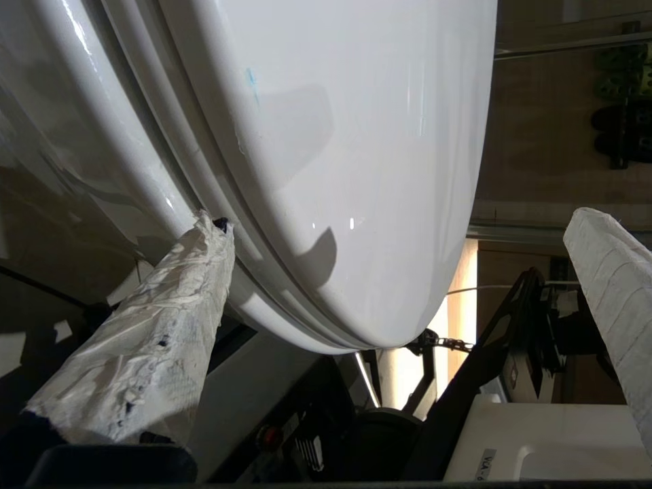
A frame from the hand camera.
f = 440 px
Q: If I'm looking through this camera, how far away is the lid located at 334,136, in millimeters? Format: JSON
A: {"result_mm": 170}
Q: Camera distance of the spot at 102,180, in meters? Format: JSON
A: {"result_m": 0.16}
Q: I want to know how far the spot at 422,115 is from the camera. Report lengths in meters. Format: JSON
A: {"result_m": 0.24}
